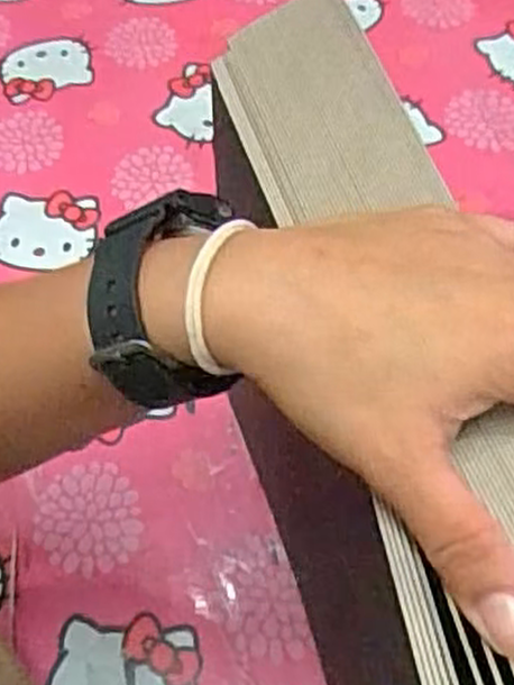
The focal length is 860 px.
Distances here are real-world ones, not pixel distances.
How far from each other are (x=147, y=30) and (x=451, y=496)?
617mm

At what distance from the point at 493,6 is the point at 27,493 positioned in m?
0.557

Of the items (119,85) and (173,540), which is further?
(119,85)

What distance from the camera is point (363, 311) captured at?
23.3 centimetres

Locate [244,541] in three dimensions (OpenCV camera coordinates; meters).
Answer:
(-0.008, 0.112, 0.496)

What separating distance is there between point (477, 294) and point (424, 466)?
2.02 inches

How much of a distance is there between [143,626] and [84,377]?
9.43 inches

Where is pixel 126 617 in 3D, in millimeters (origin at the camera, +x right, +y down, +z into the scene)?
(-71, 149, 476)

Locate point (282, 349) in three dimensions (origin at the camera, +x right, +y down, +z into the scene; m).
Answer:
(0.007, 0.002, 0.231)

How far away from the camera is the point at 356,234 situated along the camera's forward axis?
9.87 inches

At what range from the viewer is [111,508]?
50.9 centimetres

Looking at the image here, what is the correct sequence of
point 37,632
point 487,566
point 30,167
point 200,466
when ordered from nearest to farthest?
point 487,566
point 37,632
point 200,466
point 30,167

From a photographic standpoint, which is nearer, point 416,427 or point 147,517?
point 416,427

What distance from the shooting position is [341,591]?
50.5 cm

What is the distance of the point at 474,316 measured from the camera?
0.776 ft

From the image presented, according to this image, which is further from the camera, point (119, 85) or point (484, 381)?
point (119, 85)

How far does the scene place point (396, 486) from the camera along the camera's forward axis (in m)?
0.224

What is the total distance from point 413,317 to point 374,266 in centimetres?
1.8

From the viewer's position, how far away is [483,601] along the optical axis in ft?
0.713

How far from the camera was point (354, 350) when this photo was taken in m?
0.228

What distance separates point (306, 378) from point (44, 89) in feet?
1.805

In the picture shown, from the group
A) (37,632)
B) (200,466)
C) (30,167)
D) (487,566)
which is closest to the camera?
(487,566)

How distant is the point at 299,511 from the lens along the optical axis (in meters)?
0.526
